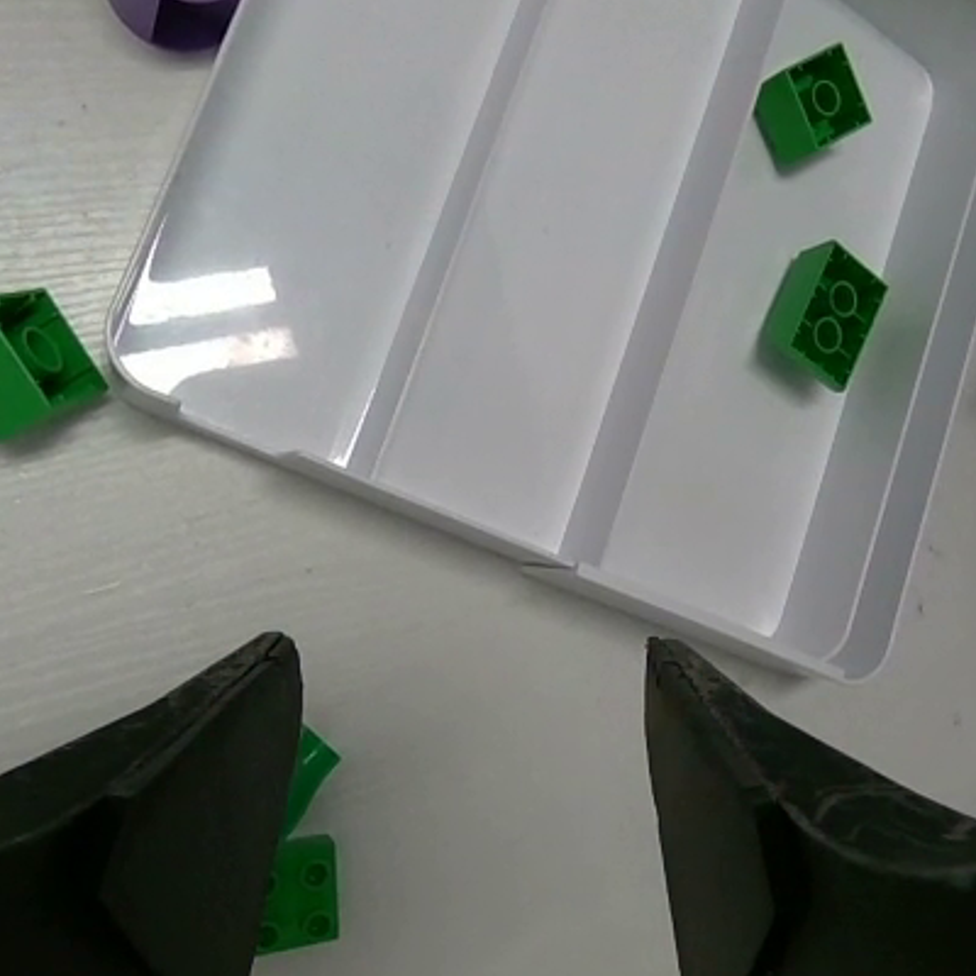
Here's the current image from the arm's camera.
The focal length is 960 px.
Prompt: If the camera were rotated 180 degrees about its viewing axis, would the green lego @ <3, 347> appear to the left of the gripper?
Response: no

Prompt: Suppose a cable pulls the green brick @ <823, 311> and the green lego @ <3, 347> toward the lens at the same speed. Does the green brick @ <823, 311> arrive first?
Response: no

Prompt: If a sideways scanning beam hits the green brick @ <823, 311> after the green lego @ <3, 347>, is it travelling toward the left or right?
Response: right

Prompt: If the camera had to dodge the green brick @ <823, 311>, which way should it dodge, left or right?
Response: left

